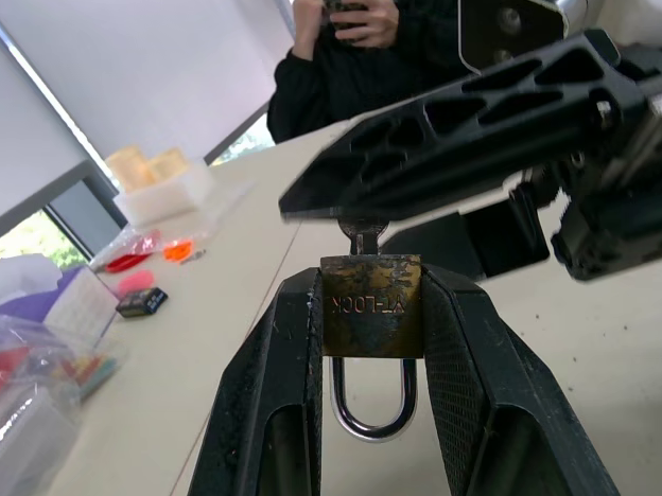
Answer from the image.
- I'm checking: the surface at (399, 302) further than 20 cm from the camera? Yes or no?
- No.
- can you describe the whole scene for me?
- two black gripper fingers are pinching a worn padlock above a pale tabletop, with another black gripper-like arm reaching in from the right. plastic bags, a white container and some small red and orange items sit on the left side of the table. a person in dark clothes is in the background near some windows, holding something in their hands.
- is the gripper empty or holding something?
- holding something
- What's the camera's distance to the surface at (586, 15)?
- 11 cm.
- Looking at this photo, what's the depth of the surface at (394, 283)?
- 9 cm.
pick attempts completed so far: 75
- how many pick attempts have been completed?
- 75 pick attempts have been completed so far.
- The surface at (370, 173) — depth?
- 9 cm.
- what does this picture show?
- it's a close view of a black gripper holding a worn metal lock over a light table, with a second black arm and a person in dark clothes behind it.
